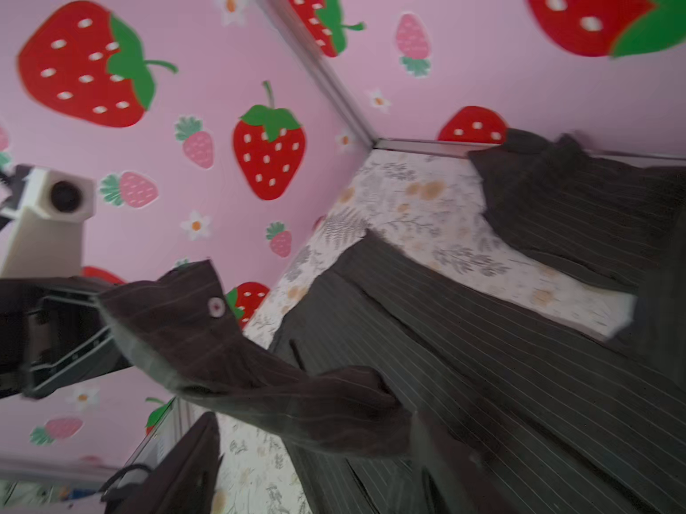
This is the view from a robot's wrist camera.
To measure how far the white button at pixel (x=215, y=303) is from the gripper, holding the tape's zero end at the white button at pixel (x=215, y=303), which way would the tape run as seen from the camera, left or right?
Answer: right
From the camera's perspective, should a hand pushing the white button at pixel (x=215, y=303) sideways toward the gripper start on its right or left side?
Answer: left
